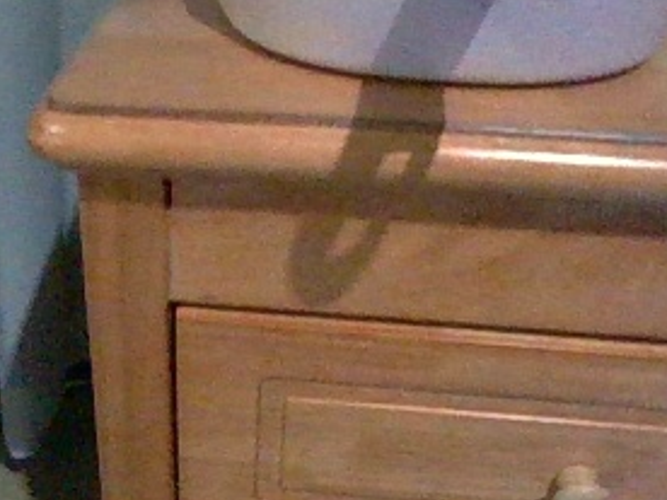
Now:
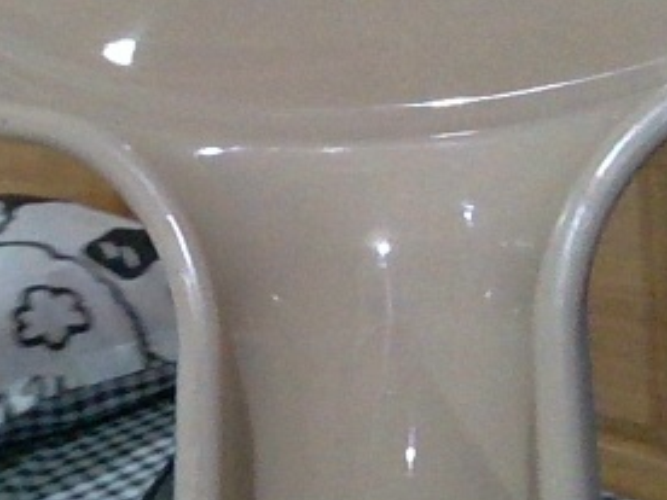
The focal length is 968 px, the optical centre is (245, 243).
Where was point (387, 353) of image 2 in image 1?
moved
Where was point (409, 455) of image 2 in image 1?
moved
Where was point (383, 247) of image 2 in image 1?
moved
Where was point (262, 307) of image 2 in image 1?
moved
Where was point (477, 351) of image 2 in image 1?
moved
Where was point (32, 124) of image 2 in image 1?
moved
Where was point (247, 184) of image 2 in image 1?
moved
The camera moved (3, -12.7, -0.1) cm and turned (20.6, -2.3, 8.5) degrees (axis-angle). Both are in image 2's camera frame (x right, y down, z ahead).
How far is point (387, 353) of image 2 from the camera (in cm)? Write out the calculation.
Same point in image 1: it moved, so can't triangulate
Estimated depth ≈ 8.3 cm
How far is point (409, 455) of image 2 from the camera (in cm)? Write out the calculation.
Same point in image 1: it moved, so can't triangulate
Estimated depth ≈ 8.0 cm
